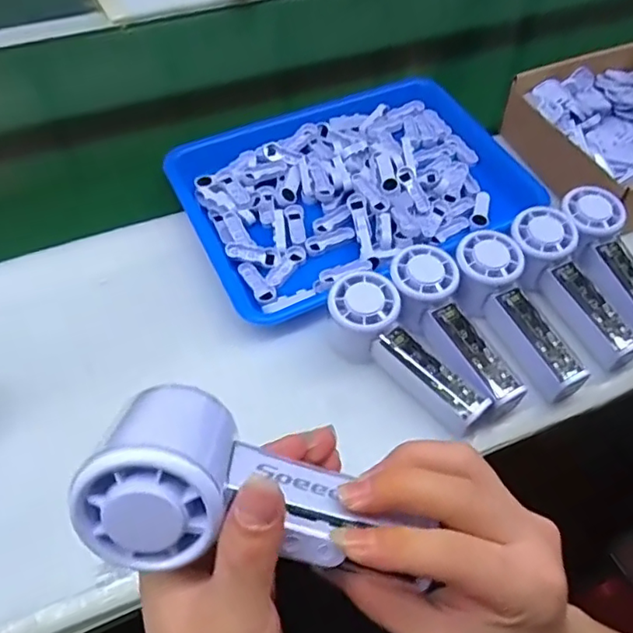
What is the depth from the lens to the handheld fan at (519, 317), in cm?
48.5
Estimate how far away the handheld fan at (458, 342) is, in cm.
47.1
